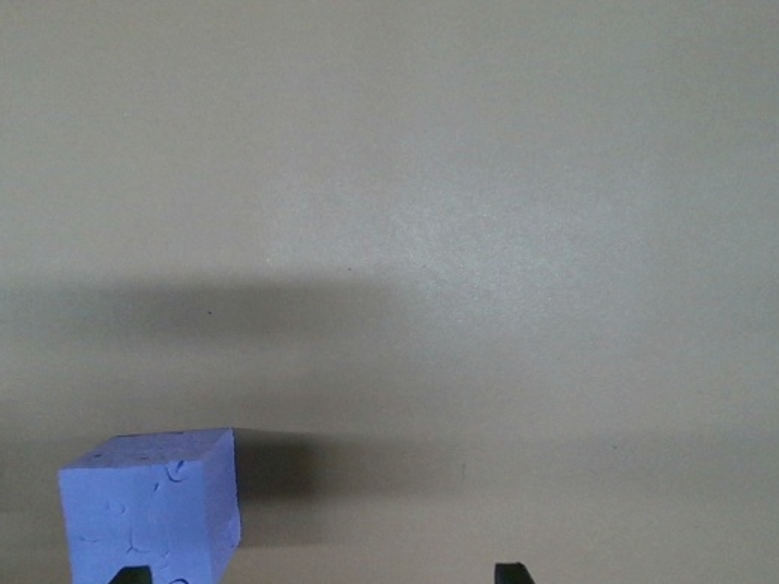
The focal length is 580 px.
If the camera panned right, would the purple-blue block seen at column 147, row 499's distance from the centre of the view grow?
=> yes
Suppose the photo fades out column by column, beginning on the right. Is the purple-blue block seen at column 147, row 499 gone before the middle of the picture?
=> no
